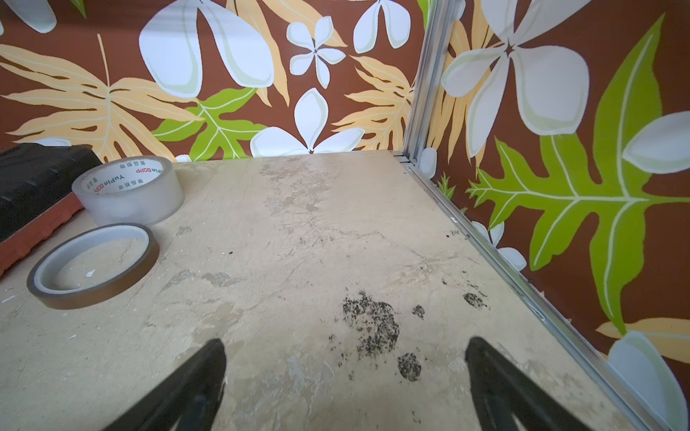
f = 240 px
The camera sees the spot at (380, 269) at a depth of 260 mm.
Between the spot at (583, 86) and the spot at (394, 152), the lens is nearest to the spot at (583, 86).
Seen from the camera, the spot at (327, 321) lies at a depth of 214 mm.
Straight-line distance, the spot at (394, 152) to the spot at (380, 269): 339 mm.
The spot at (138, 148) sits 423 mm from the camera.
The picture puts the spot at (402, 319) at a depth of 219 mm.
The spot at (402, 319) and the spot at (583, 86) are 278 mm apart.
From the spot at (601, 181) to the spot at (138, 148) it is 640 mm.
